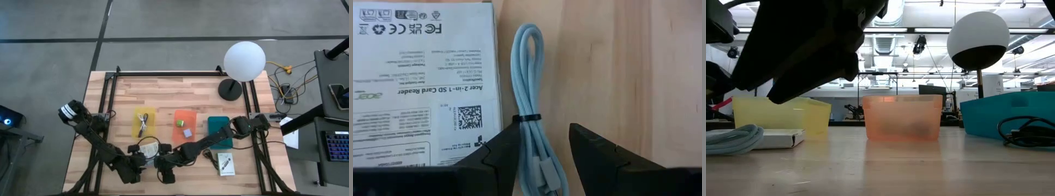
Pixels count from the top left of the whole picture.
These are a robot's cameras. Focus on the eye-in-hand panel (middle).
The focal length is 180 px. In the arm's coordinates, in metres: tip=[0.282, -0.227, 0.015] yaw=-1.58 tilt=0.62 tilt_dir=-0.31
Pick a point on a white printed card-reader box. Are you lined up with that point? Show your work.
White printed card-reader box: at (424, 81)
Going straight down, the gripper lands at: (545, 130)
Offset right in the picture ≈ -0.072 m
Offset up in the picture ≈ 0.026 m
Picture right, in the arm's axes = (cos(yaw), sin(yaw)) = (cos(-1.58), sin(-1.58)) = (-0.009, -1.000)
Picture up, in the arm's axes = (-sin(yaw), cos(yaw)) = (1.000, -0.009)
Move = offset right × picture right + offset up × picture up = -0.072 × (-0.009, -1.000) + 0.026 × (1.000, -0.009) = (0.027, 0.072) m
Target = tip + move = (0.282, -0.227) + (0.027, 0.072) = (0.309, -0.155) m
Length of the move = √(0.027² + 0.072²) = 0.077 m
Lined up (within 0.02 m)? 0.077 ≥ 0.02, so no
